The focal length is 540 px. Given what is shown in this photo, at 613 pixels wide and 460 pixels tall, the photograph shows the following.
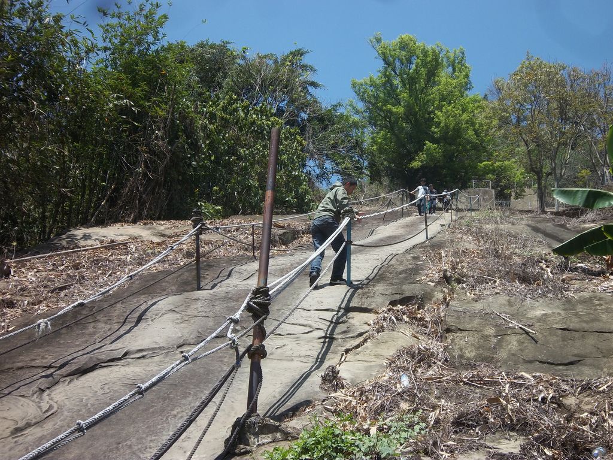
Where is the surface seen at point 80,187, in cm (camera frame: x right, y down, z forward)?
(-542, -103, 1287)

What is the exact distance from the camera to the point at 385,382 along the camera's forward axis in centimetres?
491

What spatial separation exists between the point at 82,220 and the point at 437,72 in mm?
25118

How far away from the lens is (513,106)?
25125 mm

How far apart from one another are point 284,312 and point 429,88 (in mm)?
27761

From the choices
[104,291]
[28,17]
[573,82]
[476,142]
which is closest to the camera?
[104,291]

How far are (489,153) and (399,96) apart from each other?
20.5 ft

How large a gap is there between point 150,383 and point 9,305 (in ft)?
19.4

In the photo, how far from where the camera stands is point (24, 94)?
9578 mm

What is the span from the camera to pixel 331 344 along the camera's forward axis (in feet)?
19.4

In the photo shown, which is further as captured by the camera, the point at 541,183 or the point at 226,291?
the point at 541,183

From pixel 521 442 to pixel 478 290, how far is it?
3.04m

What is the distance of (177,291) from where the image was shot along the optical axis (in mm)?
7918

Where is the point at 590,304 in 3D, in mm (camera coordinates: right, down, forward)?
(3320, 871, 6266)

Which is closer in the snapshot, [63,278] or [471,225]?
[63,278]

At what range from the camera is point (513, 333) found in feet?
19.1

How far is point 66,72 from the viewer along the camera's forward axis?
10758mm

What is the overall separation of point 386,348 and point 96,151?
9142 mm

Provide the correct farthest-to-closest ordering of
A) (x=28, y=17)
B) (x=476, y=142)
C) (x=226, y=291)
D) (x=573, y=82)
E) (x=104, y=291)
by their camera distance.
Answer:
(x=476, y=142) → (x=573, y=82) → (x=28, y=17) → (x=226, y=291) → (x=104, y=291)

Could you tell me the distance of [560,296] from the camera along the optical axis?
6539mm

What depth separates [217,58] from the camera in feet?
89.5

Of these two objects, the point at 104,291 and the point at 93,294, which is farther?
the point at 93,294

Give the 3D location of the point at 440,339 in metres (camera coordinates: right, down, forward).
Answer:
(1.50, 1.22, 5.97)
